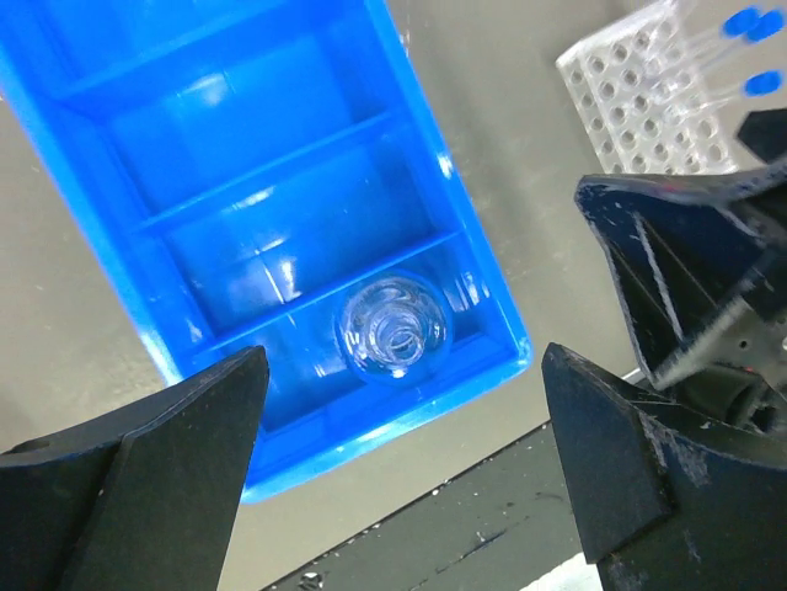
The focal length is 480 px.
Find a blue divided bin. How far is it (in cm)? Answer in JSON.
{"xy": [244, 153], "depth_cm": 33.6}
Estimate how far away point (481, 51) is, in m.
0.351
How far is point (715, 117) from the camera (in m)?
0.375
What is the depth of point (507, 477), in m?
0.390
